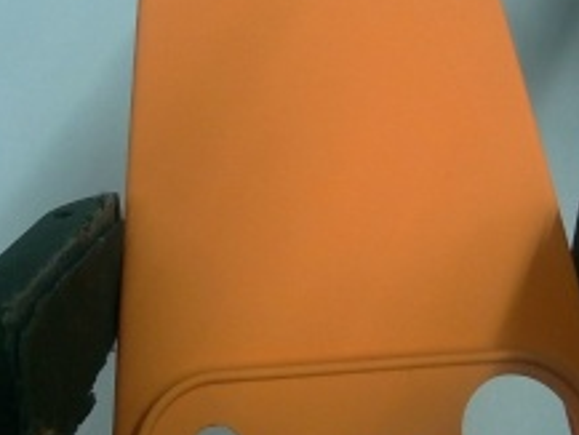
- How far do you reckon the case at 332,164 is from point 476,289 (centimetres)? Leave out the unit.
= 2.9
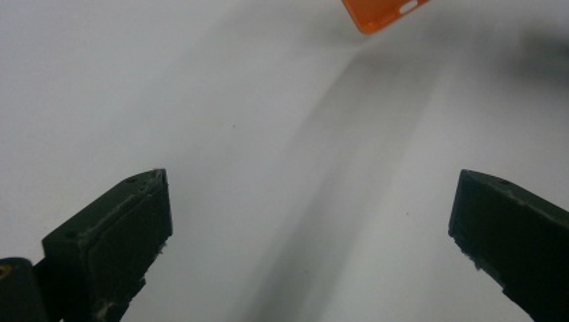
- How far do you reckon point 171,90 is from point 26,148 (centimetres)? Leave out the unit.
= 9.6
